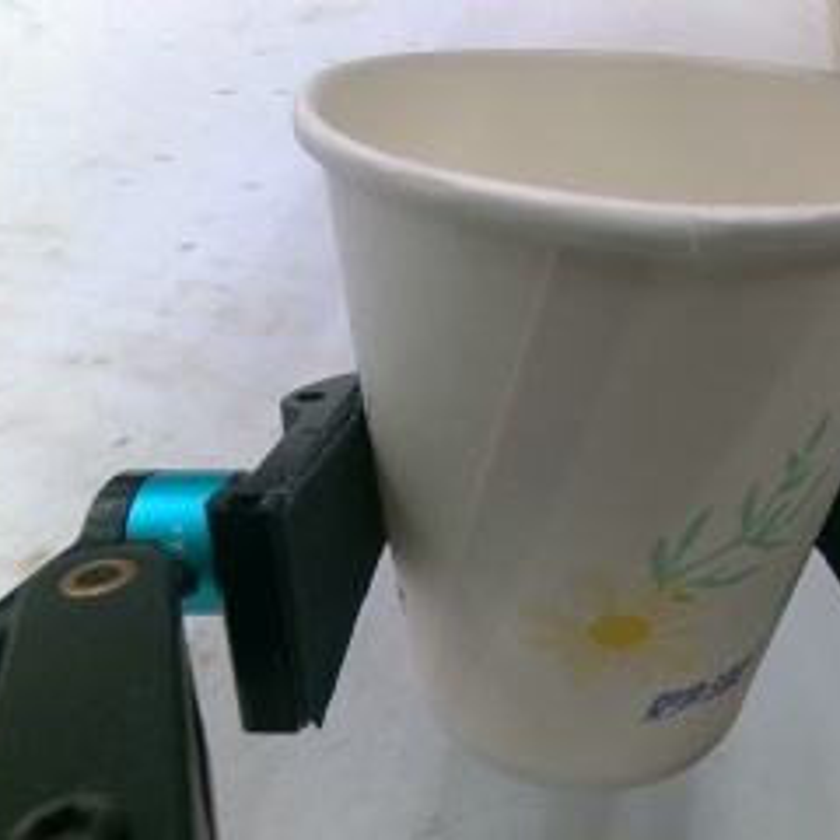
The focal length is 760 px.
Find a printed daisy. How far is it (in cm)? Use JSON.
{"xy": [617, 635], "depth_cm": 7.8}
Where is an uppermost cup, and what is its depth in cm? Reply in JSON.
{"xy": [677, 155], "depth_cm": 10.5}
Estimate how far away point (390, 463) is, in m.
0.084
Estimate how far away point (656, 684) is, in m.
0.083
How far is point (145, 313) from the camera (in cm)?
20.2
